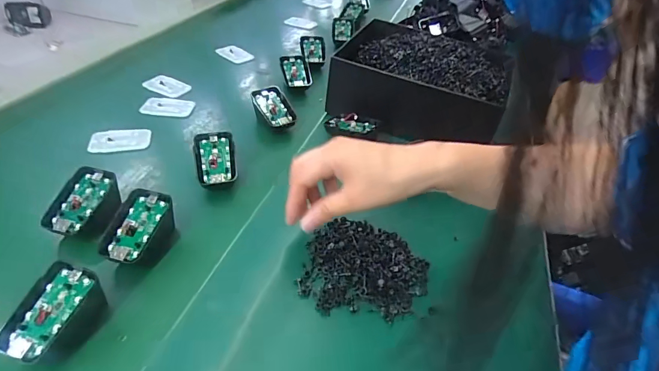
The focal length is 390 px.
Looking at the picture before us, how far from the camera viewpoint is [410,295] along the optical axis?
1.129 feet

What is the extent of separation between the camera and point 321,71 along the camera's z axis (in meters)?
0.681

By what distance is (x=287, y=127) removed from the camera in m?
0.532

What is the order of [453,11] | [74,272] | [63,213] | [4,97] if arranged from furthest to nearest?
[453,11] > [4,97] > [63,213] > [74,272]

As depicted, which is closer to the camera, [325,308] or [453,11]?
[325,308]

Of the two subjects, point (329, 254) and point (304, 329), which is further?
point (329, 254)

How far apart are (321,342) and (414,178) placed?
15.7 cm

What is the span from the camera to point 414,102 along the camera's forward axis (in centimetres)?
48.4

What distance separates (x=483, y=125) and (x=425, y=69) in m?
0.120

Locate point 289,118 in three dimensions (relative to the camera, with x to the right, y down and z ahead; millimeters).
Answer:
(-54, -91, 527)

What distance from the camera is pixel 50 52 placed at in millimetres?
649

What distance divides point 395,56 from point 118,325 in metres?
0.458

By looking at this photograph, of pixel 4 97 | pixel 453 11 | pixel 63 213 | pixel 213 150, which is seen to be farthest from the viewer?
pixel 453 11

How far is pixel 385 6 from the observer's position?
1190mm

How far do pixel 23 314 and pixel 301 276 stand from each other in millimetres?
210

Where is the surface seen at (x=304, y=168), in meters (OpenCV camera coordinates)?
(-0.022, -0.015, 0.335)

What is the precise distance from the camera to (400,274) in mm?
357

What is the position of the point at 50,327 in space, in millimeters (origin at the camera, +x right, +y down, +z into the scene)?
(-201, 102, 283)

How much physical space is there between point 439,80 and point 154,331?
1.439 ft

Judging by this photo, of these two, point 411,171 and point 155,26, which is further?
point 155,26

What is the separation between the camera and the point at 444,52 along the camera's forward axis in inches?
22.61

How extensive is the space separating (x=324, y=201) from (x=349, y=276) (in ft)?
0.242

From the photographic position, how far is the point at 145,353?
0.305 meters
